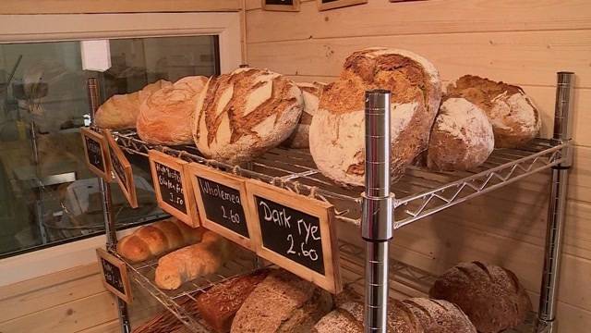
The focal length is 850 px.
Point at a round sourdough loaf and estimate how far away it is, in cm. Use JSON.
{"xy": [351, 113], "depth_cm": 134.5}
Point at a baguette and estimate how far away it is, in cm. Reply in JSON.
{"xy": [157, 240], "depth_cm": 203.7}
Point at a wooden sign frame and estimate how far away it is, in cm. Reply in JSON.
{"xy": [325, 233], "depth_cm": 125.6}
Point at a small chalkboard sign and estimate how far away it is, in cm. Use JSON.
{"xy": [295, 233], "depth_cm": 131.9}
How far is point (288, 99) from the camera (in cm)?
157.4
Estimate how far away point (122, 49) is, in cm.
229.8
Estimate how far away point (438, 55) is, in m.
1.784
